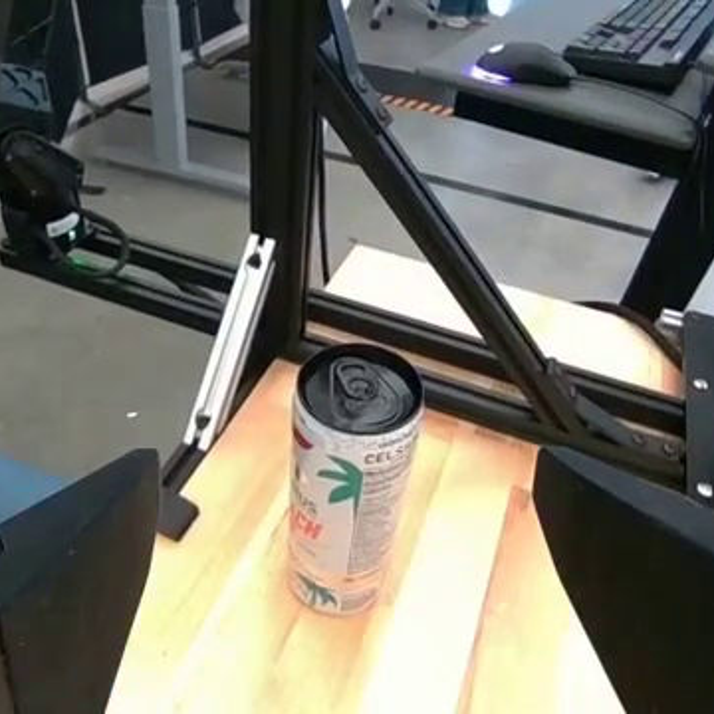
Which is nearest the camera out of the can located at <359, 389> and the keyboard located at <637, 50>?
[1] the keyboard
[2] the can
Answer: [2]
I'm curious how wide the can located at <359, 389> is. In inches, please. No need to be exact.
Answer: 2 inches.
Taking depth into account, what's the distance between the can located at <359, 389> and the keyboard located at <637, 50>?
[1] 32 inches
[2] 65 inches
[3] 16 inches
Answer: [1]
